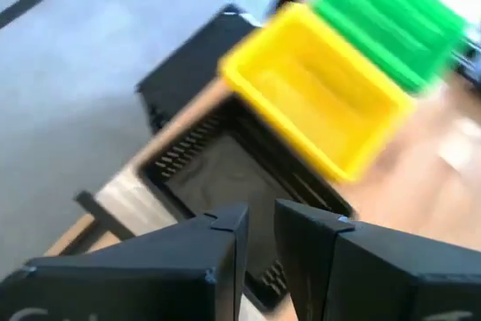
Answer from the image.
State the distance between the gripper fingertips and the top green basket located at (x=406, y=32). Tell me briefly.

About 374 millimetres.

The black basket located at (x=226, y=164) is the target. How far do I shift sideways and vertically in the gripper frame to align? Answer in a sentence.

Go 20 millimetres left and 50 millimetres down.

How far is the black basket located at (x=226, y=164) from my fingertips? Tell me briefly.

Close to 195 millimetres.

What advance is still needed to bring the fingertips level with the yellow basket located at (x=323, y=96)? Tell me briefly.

249 millimetres forward.

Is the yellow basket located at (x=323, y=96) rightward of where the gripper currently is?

Yep

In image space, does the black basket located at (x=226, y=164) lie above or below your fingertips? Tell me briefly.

In the picture, the black basket located at (x=226, y=164) is above the fingertips.

